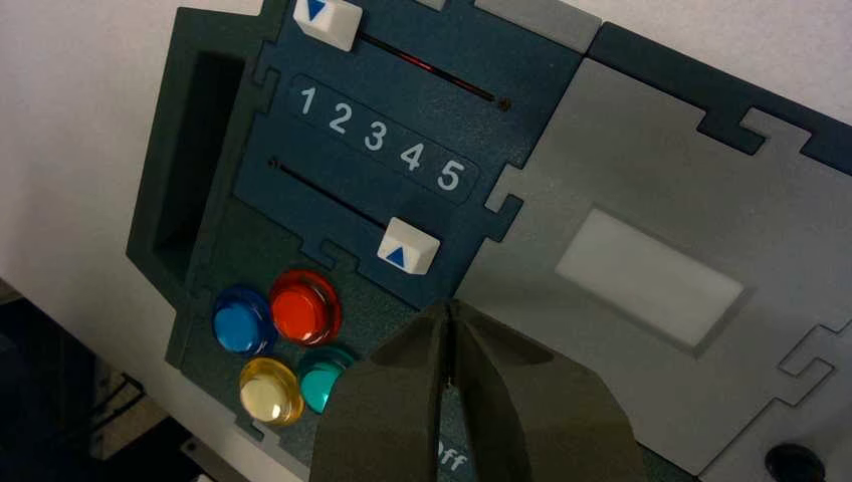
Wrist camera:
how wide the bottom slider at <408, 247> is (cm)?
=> About 2 cm, judging by the image.
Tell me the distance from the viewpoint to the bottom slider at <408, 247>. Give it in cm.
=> It's roughly 14 cm from the lens.
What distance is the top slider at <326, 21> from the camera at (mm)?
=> It's about 130 mm away.
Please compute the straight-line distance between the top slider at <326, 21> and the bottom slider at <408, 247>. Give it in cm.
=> My estimate is 7 cm.
